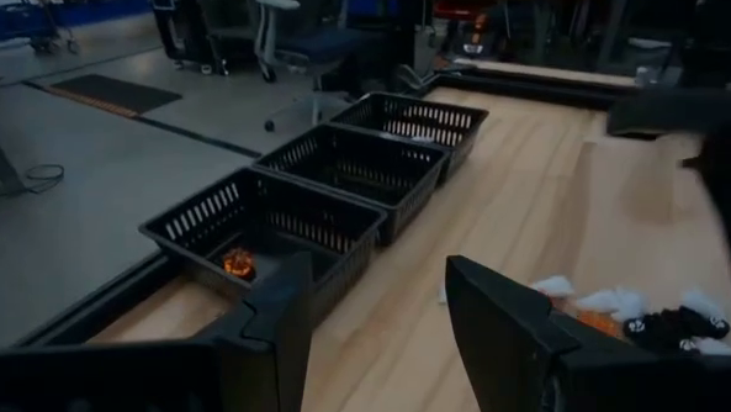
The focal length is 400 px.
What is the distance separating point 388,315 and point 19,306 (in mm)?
1688

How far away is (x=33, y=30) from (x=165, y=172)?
329.1 cm

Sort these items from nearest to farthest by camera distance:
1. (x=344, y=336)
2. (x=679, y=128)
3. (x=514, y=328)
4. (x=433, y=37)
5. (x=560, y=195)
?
(x=514, y=328) < (x=679, y=128) < (x=344, y=336) < (x=560, y=195) < (x=433, y=37)

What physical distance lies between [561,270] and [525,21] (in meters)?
2.89

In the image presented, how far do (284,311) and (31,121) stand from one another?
377.6 centimetres

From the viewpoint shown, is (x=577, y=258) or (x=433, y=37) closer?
(x=577, y=258)

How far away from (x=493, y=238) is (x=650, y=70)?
0.47 meters

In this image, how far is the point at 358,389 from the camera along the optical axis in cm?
23.6

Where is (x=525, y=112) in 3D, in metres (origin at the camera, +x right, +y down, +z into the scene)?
(0.230, -0.133, 0.572)

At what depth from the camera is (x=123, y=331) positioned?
0.909ft

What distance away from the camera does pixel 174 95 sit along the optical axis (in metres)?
3.25

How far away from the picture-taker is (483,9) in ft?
8.20

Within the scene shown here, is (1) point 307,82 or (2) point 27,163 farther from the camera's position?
(1) point 307,82

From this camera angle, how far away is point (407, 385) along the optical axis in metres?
0.24

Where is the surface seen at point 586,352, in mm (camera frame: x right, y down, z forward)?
(34, 22, 60)

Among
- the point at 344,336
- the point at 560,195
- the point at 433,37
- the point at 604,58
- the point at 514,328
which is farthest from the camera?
the point at 433,37

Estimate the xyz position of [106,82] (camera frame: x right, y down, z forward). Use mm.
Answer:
(-2367, -1132, 3602)

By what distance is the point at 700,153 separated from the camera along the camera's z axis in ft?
0.71

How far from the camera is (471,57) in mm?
2198

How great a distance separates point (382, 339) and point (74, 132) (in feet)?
10.45

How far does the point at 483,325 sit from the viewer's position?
0.279 feet

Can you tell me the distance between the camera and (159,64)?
13.211 ft

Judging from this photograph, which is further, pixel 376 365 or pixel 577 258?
pixel 577 258
